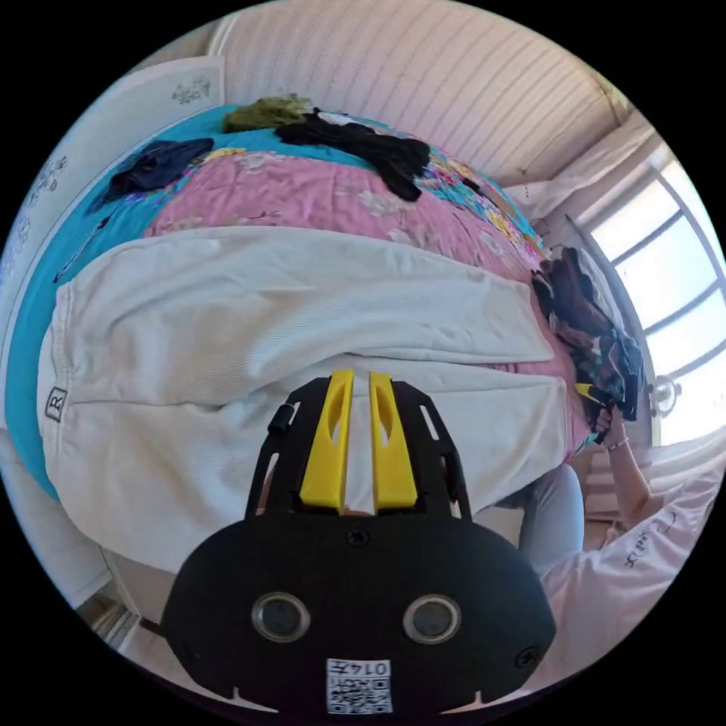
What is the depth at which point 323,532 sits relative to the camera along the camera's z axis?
1.83 inches

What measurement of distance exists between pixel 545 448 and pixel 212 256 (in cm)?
74.3

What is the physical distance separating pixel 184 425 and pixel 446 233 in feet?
2.21

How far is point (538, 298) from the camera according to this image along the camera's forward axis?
2.028 feet

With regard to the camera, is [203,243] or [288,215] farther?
[288,215]

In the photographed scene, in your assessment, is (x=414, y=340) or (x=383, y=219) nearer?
(x=414, y=340)

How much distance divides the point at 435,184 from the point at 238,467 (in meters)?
1.04

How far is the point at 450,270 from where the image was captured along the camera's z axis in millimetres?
441

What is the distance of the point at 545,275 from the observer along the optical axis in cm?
61.9

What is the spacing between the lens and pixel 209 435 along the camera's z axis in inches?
7.22

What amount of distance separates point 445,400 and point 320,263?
0.915 feet

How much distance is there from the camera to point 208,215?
0.849ft

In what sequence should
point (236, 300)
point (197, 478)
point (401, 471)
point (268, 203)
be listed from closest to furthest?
point (401, 471) < point (197, 478) < point (236, 300) < point (268, 203)

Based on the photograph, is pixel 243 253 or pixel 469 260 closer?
pixel 243 253

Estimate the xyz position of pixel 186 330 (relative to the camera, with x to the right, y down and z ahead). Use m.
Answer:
(-0.216, -0.048, 0.200)

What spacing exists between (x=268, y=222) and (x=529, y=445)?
645mm

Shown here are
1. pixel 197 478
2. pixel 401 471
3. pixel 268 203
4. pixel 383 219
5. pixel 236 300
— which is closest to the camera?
pixel 401 471

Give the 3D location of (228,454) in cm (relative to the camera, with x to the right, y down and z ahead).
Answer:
(-14.6, 8.8, 18.9)

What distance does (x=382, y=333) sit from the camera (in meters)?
0.30

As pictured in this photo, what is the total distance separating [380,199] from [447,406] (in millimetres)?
501

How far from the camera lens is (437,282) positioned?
406mm

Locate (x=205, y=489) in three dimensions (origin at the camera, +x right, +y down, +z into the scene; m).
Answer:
(-0.171, 0.126, 0.167)

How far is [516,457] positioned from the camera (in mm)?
318
